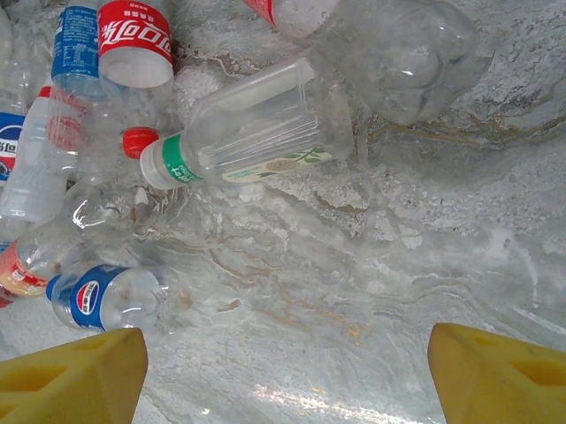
fingertip line-up move for the green-banded bottle near (256, 124) = Left 0.7 inches; up 1.2 inches.
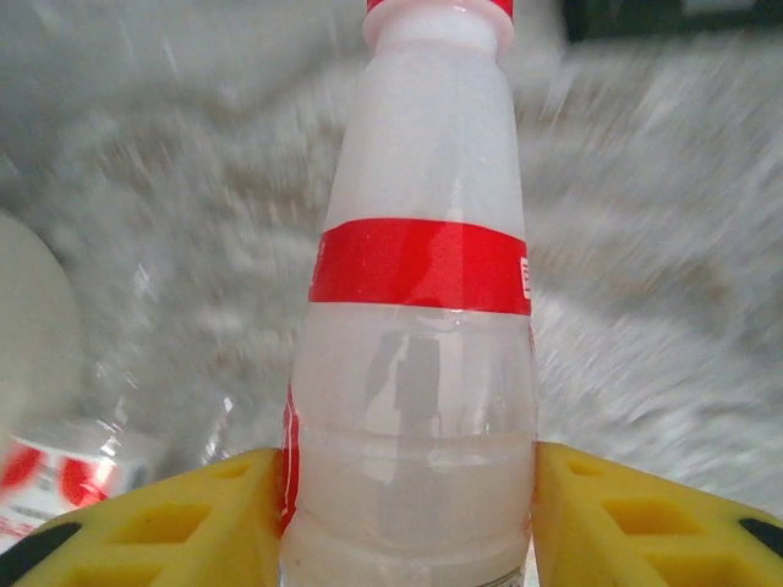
fingertip line-up move for the bottle near (416, 367) = Right 0.1 inches; up 1.1 inches.
